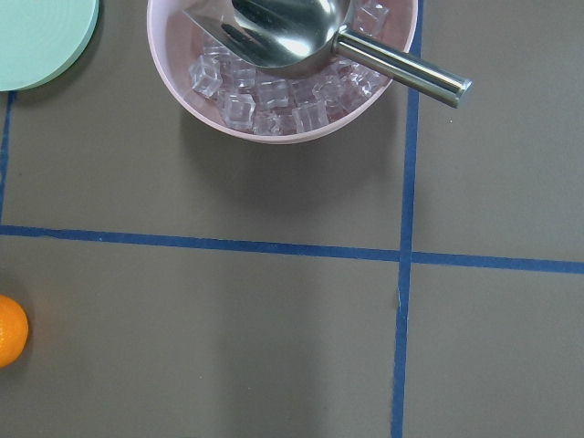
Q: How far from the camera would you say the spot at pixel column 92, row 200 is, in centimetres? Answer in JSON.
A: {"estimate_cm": 41.6}
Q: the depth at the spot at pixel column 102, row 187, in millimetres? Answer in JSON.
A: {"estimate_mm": 416}
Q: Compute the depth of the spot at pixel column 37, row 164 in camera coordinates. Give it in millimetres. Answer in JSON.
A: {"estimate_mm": 425}
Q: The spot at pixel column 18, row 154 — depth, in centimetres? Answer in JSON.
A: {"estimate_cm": 42.8}
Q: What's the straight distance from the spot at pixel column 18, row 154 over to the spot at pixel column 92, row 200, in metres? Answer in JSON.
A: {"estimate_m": 0.095}
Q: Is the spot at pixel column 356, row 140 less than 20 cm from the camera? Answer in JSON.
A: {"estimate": false}
